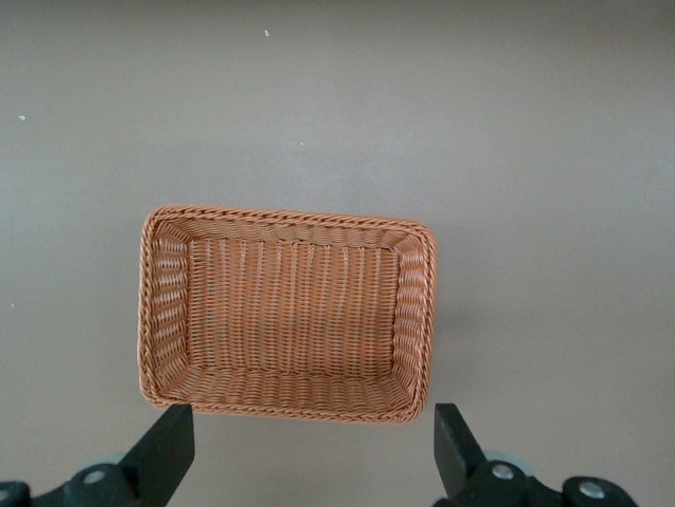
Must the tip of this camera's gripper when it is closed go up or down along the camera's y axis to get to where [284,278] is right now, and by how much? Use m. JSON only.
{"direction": "up", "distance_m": 0.036}

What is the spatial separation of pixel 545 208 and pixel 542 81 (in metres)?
0.16

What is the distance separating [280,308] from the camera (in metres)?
0.54

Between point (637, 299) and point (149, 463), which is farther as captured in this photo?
point (637, 299)

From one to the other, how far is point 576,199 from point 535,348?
205 mm

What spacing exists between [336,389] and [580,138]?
0.45 metres

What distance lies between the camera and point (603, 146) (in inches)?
20.94

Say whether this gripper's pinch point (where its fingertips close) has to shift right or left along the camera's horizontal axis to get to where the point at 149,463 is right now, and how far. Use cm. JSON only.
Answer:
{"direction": "left", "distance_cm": 4.5}

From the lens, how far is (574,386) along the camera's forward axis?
550 millimetres

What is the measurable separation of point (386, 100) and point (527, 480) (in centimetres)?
49.7

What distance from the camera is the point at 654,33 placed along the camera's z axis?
0.52m

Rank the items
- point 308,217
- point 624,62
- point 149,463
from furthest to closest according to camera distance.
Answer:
point 624,62
point 308,217
point 149,463

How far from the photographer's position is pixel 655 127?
53.1 cm

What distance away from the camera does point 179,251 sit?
51.6 cm

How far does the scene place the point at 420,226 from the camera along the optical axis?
47.4 centimetres

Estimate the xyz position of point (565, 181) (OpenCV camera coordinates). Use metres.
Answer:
(0.296, -0.101, 0.534)

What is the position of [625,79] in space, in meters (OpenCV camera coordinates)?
(0.371, -0.232, 0.527)

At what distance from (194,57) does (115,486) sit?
54.2 cm

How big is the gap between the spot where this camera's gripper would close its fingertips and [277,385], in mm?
376

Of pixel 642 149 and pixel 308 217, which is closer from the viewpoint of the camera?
pixel 308 217

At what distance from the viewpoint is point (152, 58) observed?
521mm

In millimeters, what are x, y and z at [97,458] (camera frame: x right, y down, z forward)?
(-331, 273, 550)

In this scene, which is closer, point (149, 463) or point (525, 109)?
point (149, 463)

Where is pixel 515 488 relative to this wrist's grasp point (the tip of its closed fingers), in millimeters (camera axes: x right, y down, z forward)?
(52, -7, -67)

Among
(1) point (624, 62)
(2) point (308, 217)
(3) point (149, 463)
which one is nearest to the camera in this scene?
(3) point (149, 463)

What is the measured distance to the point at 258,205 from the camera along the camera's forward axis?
0.53m

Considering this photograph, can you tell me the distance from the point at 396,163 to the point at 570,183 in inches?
9.11
